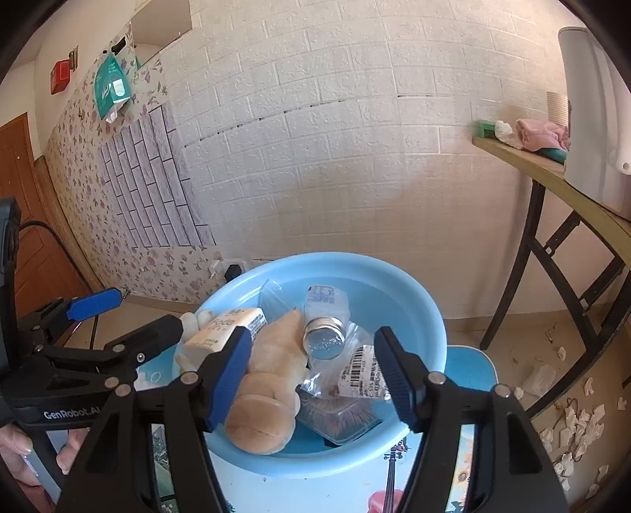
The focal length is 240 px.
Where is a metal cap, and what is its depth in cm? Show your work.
Pixel: (325, 334)
Edges: (303, 338), (345, 338)
Apparent span = 345 − 303 = 42 px
Physical span ≈ 3.1 cm
Depth = focal length × physical span ÷ apparent span = 240 × 3.1 ÷ 42 = 17.7 cm
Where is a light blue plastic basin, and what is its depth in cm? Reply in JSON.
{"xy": [384, 296], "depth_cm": 25.9}
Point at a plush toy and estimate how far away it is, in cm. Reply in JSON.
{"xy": [259, 424], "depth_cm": 11.1}
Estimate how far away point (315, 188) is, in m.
0.665
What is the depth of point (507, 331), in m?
0.748
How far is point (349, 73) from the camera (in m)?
0.448
